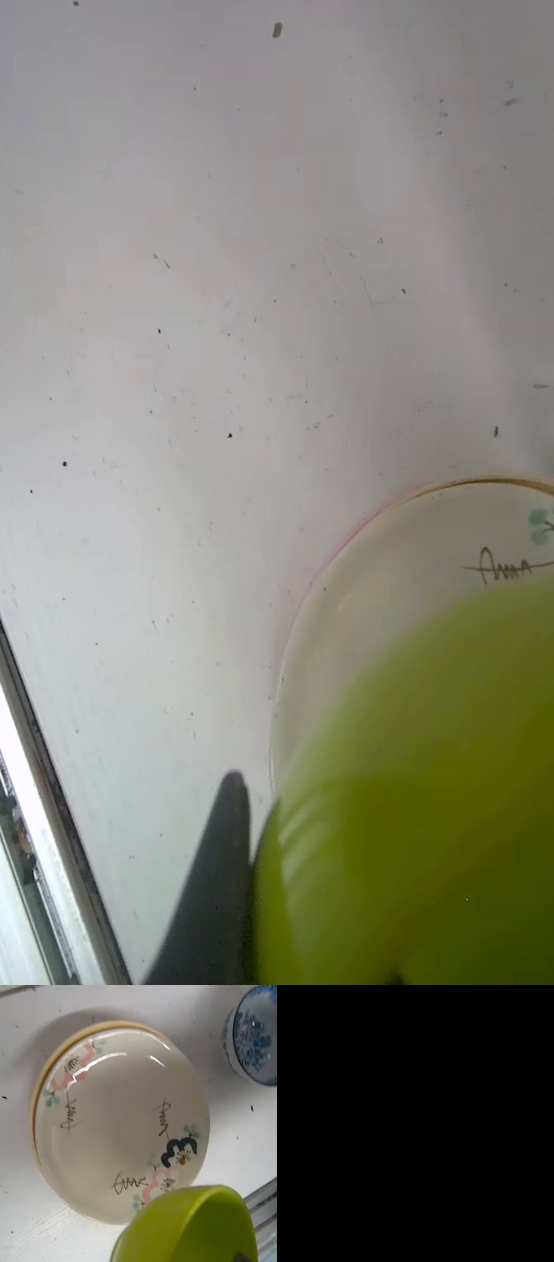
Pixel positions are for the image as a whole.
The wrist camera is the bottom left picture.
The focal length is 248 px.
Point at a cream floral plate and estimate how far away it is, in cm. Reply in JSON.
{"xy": [120, 1121], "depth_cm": 28.4}
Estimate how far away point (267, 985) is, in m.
0.304
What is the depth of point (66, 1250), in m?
0.296
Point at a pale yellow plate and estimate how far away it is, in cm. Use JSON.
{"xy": [45, 1088], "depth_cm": 24.5}
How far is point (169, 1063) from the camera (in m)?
0.283
